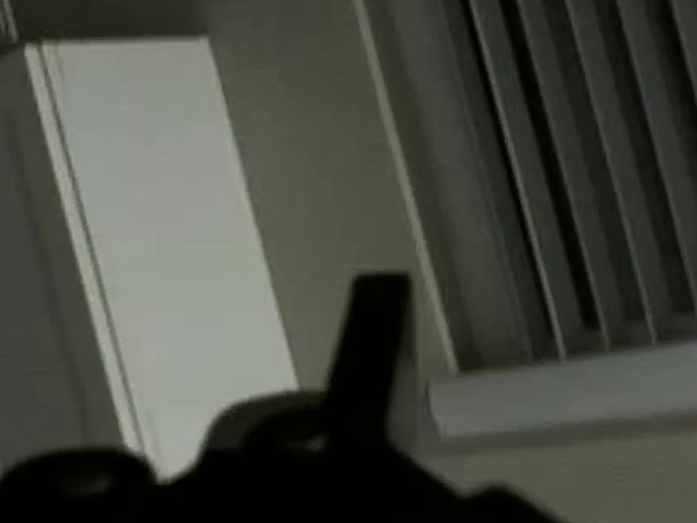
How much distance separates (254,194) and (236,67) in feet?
0.71

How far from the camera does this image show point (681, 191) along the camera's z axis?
1.59 metres

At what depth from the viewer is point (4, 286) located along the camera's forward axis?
6.601 ft

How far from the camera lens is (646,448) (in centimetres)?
168.1

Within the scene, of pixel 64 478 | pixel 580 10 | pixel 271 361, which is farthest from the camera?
pixel 271 361

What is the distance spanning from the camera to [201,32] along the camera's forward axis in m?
2.14

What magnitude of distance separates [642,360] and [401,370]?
5.051 ft

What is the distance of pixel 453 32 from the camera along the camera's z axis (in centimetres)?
182.6

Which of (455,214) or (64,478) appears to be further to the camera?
(455,214)

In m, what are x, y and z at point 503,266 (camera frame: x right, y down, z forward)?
(0.235, 0.007, 1.833)

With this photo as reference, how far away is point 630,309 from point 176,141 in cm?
79.7

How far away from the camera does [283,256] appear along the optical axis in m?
2.11

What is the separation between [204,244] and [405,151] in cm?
36.7

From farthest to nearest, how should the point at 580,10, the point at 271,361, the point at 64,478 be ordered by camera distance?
the point at 271,361, the point at 580,10, the point at 64,478

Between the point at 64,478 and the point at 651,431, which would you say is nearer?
the point at 64,478

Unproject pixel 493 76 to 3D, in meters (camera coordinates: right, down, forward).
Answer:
(0.213, -0.271, 1.770)

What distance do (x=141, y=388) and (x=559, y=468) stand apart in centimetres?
63.2

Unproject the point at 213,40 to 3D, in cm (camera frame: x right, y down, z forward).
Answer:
(-22.5, -37.7, 212.8)

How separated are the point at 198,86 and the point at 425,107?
1.395ft

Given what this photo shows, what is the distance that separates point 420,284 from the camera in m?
1.93

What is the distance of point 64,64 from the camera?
6.286 ft

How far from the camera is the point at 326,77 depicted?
6.501ft
